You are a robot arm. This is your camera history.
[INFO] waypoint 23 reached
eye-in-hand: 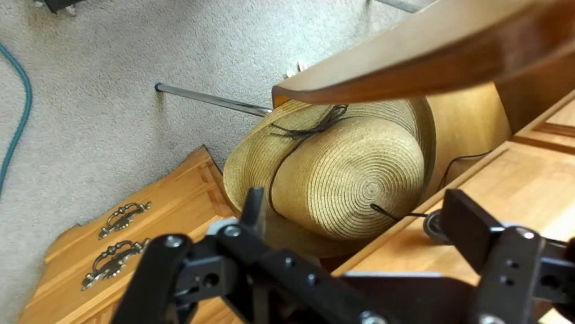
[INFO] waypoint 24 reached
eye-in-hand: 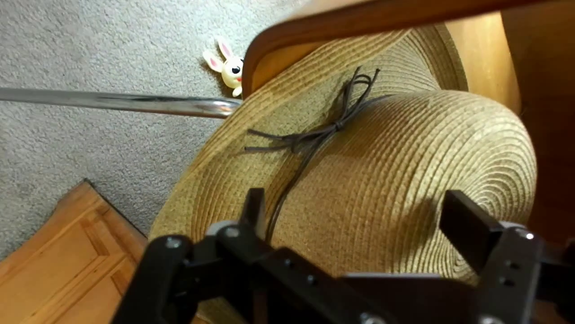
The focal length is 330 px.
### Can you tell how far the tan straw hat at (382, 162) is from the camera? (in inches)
7.1

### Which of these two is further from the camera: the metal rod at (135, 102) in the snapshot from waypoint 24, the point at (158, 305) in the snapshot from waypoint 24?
metal rod at (135, 102) in the snapshot from waypoint 24

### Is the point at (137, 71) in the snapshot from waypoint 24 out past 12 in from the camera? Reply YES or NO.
YES

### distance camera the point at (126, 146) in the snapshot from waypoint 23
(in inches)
29.2

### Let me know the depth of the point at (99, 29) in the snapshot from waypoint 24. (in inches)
18.7

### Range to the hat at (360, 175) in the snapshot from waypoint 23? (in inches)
15.5

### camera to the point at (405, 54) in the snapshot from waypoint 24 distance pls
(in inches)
11.5

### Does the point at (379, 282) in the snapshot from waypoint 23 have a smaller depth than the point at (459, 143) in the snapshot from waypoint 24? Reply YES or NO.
YES

